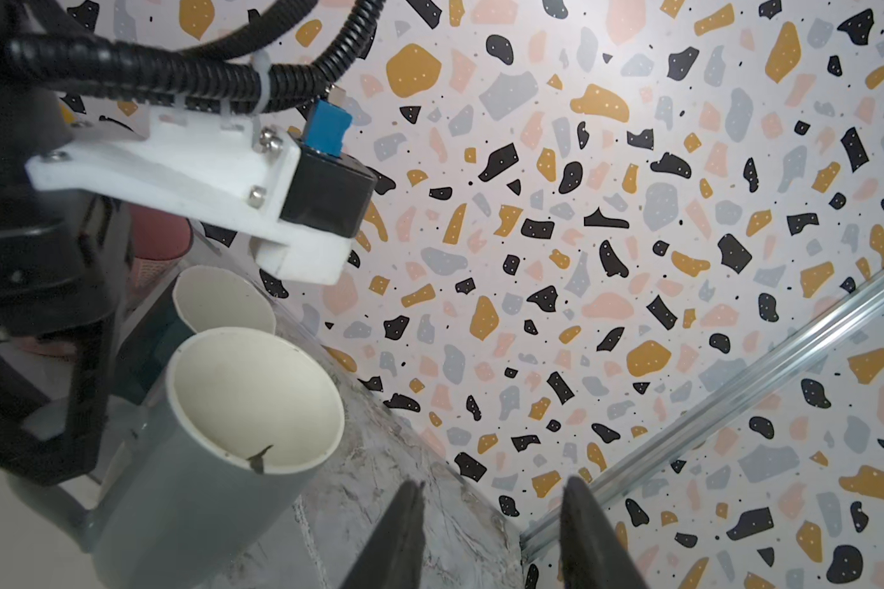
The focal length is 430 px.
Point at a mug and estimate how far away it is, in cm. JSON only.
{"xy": [245, 422], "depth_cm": 22.8}
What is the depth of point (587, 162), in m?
0.566
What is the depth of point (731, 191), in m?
0.584
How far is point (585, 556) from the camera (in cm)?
7.1
